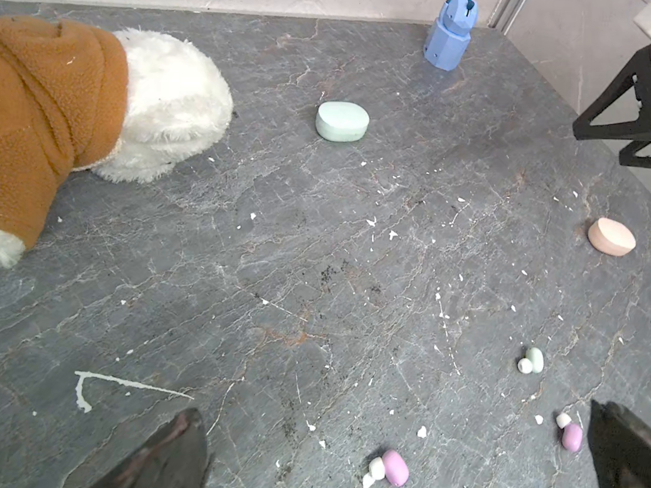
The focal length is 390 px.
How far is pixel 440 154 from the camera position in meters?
0.478

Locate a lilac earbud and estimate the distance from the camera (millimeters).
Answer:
(394,466), 275 millimeters

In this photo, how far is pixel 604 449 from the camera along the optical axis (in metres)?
0.081

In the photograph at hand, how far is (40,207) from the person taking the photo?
0.950 ft

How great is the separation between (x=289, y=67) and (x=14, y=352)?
1.198ft

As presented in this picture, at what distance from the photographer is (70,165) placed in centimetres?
30.3

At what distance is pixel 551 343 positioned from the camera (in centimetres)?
36.8

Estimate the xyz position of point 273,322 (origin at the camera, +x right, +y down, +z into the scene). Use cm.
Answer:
(-3.6, 5.5, 32.5)

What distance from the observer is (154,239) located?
0.341 metres

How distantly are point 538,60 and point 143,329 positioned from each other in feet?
2.690

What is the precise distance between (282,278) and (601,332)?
0.343 metres

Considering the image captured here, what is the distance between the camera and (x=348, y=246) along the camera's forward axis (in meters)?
0.376

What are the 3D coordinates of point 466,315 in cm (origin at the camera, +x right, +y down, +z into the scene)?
(13.7, 6.3, 36.4)

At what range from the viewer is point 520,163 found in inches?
20.15

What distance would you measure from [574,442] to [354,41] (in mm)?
530

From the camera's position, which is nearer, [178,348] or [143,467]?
[143,467]

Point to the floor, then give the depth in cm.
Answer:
[268,241], 36.1 cm

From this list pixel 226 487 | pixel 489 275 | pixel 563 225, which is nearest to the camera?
pixel 226 487

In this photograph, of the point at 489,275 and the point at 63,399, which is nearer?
the point at 63,399
